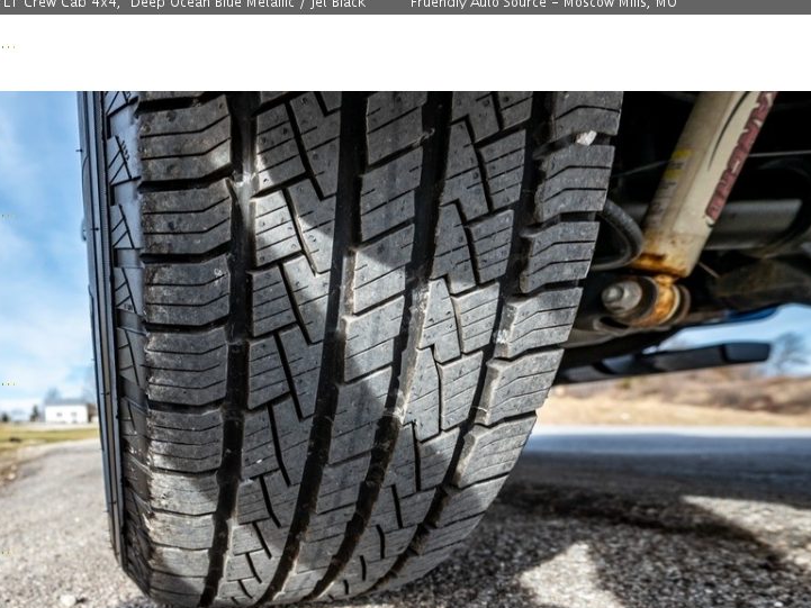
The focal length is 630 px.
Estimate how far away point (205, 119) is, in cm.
31.7
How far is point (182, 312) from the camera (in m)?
0.342
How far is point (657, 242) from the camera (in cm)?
49.2
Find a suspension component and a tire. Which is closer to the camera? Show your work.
Suspension component: pixel (691, 199), depth ≈ 46.9 cm
Tire: pixel (324, 326), depth ≈ 35.8 cm
Comparison: 35.8 < 46.9
Closer: tire
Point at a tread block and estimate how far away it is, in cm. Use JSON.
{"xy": [320, 139], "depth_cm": 32.9}
